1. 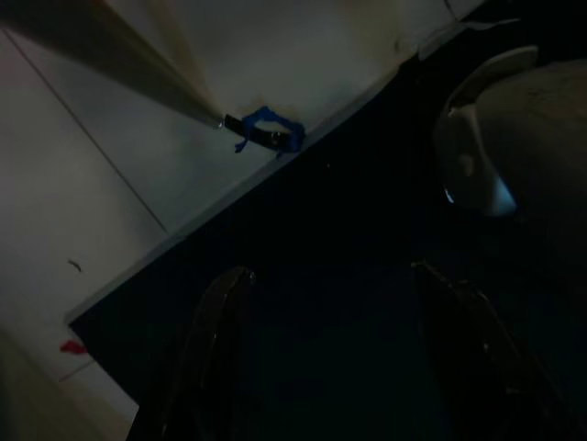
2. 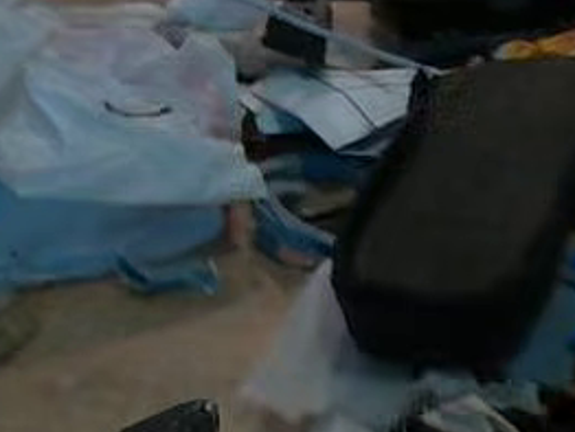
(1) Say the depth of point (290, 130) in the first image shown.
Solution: The camera's distance to point (290, 130) in the first image shown comes out to 46.6 cm.
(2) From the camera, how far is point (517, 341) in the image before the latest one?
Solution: The depth of point (517, 341) in the image before the latest one is 7.4 cm.
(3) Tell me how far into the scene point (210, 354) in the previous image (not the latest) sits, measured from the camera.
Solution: Point (210, 354) in the previous image (not the latest) is at a depth of 7.2 cm.
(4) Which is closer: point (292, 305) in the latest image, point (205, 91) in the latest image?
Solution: Checking point (292, 305) in the latest image against point (205, 91) in the latest image, the one with less depth is point (292, 305) in the latest image.
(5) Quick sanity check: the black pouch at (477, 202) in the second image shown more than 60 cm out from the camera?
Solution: No
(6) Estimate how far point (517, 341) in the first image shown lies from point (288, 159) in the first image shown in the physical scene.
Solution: Between point (288, 159) in the first image shown and point (517, 341) in the first image shown, the distance is 41.8 cm.
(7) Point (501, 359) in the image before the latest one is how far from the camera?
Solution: Measured from the camera, point (501, 359) in the image before the latest one is 6.9 cm away.
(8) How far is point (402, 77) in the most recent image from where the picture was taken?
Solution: Point (402, 77) in the most recent image is at a depth of 47.0 cm.
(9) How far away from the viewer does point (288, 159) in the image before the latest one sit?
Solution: The camera is separated from point (288, 159) in the image before the latest one by 47.5 cm.
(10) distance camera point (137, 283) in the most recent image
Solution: In camera coordinates, point (137, 283) in the most recent image has a depth of 34.7 cm.
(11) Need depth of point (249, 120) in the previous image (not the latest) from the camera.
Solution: The z-distance from the camera to point (249, 120) in the previous image (not the latest) is 46.8 cm.
